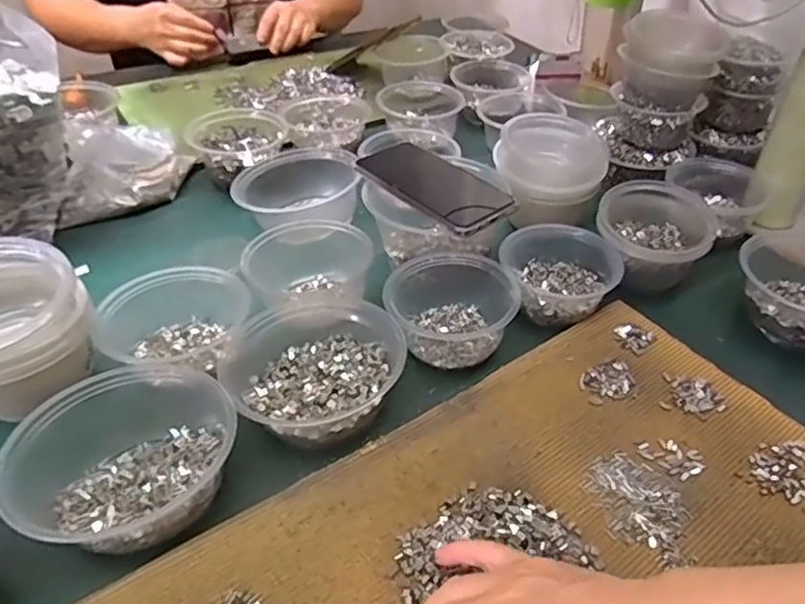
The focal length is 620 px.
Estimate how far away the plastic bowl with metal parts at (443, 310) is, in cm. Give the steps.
Edge pixels: (383, 304), (520, 304)
Physical size ~ 12.6 cm
Apparent size = 520 - 383 = 137 px
Distance from the camera = focal length * physical size / apparent size = 620 * 12.6 / 137 = 57.0 cm
